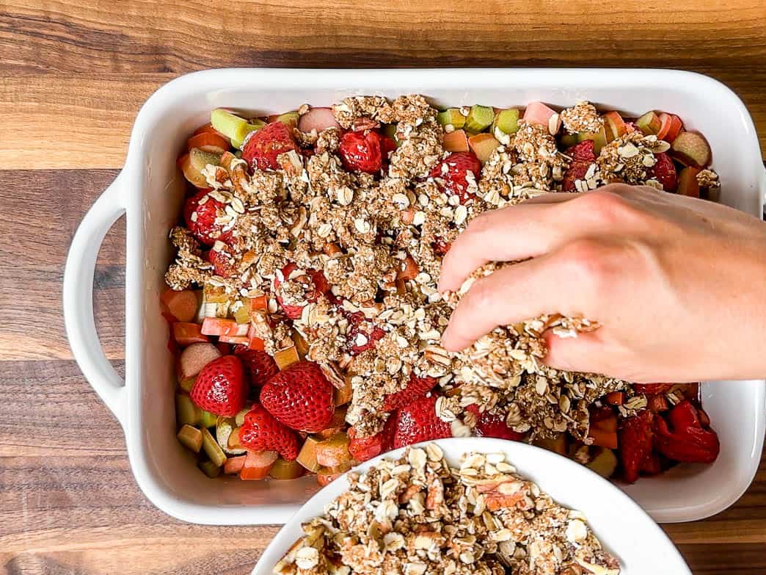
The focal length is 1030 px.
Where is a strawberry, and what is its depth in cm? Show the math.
Pixel: (299, 397)
Opposite edges: (269, 380), (332, 416)
Size in pixels = sqrt((332 - 269)^2 + (416 - 380)^2) = 73 px
Physical size ≈ 3.8 cm
Depth = focal length * physical size / size in pixels = 1030 * 3.8 / 73 = 53.6 cm
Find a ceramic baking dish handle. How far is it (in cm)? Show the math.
Pixel: (83, 297)
Opposite edges: (119, 172), (123, 428)
Size in pixels = sqrt((123 - 119)^2 + (428 - 172)^2) = 256 px
Physical size ≈ 13.1 cm
Depth = focal length * physical size / size in pixels = 1030 * 13.1 / 256 = 52.7 cm
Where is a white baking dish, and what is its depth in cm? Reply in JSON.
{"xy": [290, 89], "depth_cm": 54.4}
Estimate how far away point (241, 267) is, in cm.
54.8
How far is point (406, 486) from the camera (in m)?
0.51
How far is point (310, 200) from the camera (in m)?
0.55
